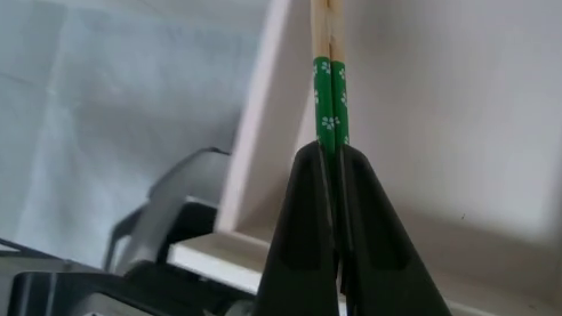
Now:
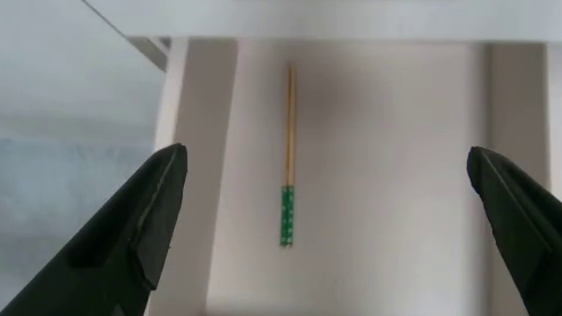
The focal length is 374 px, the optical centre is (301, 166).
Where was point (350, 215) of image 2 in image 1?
[445, 101]
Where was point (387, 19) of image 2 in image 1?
out of view
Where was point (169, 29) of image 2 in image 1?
out of view
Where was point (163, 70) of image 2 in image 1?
out of view
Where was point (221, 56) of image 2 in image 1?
out of view
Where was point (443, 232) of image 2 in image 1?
[542, 129]
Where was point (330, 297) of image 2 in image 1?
[412, 177]
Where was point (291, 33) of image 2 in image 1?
out of view
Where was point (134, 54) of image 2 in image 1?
out of view
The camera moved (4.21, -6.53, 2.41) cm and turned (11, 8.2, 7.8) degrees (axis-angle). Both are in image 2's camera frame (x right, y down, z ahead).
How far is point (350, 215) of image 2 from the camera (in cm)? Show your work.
In image 1: (445, 101)
Lens distortion: small
With the camera's turn undone = (445, 101) rotated by (-11, -8.2, -7.8) degrees = (380, 160)
Disparity in y = 160 - 215 = -55 px
Pixels from centre = 160 - 166 = -6 px
Depth = (focal length × move down - pixels from centre × move ahead) / disparity = (374 × (-6.53) - (-6) × 2.41) / (-55) = (-2442.22 - (-14.46)) / (-55) = -2427.76 / (-55) = 44.1 cm
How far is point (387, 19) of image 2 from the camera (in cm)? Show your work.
In image 1: out of view, so can't triangulate
Depth by eye ≈ 26.3 cm
